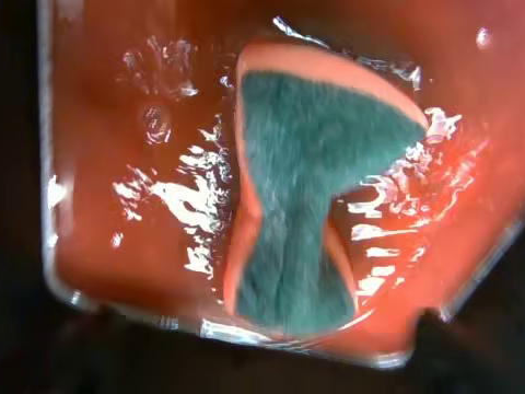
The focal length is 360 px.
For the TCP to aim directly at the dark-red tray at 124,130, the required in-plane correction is 48 millimetres to the left and 39 millimetres up.
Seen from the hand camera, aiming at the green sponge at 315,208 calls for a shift up.
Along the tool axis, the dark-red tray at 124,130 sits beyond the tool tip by 48 millimetres.
